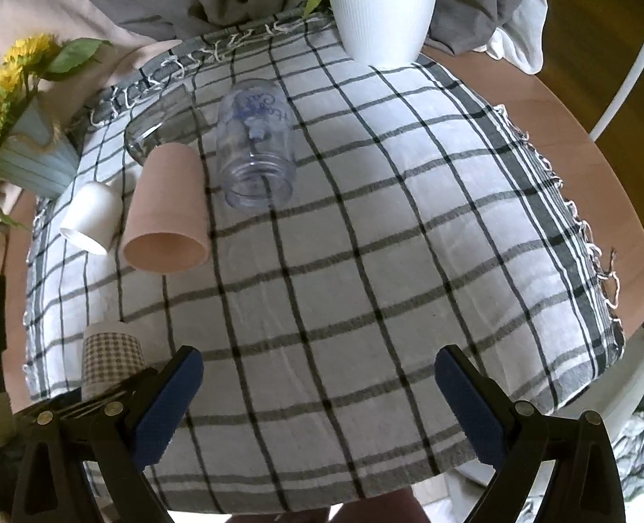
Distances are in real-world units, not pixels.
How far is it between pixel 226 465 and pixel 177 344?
0.110m

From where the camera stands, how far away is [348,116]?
0.279 metres

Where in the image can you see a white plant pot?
[384, 3]

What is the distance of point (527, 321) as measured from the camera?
0.612 feet

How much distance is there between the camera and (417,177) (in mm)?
242

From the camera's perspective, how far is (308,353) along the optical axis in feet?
0.663

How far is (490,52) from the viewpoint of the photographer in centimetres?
31.2

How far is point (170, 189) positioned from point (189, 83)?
27.7 centimetres

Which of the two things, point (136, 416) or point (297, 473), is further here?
point (297, 473)

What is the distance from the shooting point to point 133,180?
11.35 inches

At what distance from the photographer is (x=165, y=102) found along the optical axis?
0.279 metres

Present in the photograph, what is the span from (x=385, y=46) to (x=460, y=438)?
415 millimetres

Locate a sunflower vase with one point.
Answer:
(32,152)

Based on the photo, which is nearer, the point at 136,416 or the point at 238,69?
the point at 136,416

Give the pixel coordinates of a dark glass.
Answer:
(161, 124)

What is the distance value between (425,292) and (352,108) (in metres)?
0.212

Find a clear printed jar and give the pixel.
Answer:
[254, 142]

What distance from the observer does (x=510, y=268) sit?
0.204 m

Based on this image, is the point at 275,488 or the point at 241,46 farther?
the point at 241,46

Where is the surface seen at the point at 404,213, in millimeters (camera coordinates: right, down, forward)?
(69, -40, 231)

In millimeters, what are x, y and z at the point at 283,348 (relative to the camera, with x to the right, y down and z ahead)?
(-28, 65, 205)
